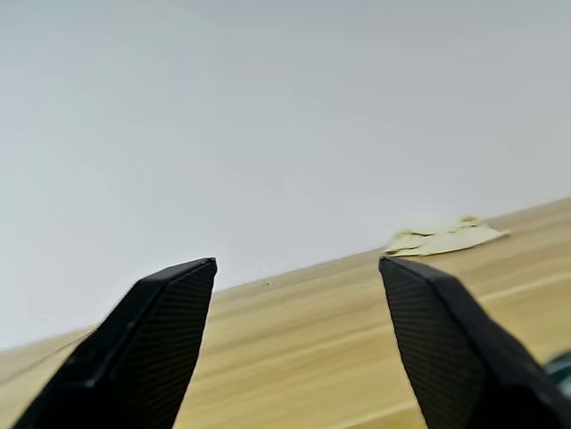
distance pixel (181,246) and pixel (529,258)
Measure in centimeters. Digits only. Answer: 62.6
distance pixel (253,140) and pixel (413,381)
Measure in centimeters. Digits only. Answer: 55.7
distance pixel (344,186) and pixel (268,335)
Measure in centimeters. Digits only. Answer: 36.8
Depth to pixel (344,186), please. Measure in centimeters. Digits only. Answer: 60.5
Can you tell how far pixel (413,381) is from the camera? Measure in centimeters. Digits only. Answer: 7.8
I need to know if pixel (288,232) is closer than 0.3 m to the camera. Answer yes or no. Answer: No.
